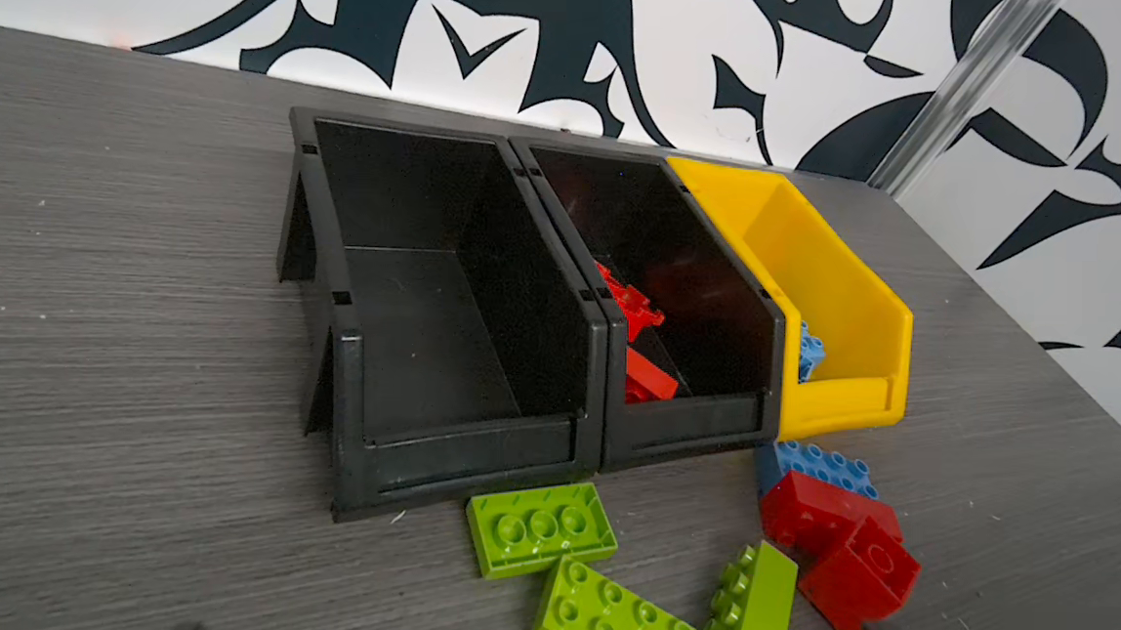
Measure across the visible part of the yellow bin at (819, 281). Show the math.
Physical size ~ 19.3 cm
Opposite edges: (764, 170), (866, 427)
Apparent size = sqrt((866 - 764)**2 + (427 - 170)**2) = 277 px
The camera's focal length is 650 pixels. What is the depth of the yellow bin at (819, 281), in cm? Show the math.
Distance from the camera = focal length * physical size / apparent size = 650 * 19.3 / 277 = 45.3 cm
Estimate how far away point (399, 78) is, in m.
0.572
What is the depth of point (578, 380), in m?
0.301
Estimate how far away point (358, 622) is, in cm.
25.0
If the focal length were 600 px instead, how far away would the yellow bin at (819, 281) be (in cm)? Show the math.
Distance from the camera = focal length * physical size / apparent size = 600 * 19.3 / 277 = 41.8 cm
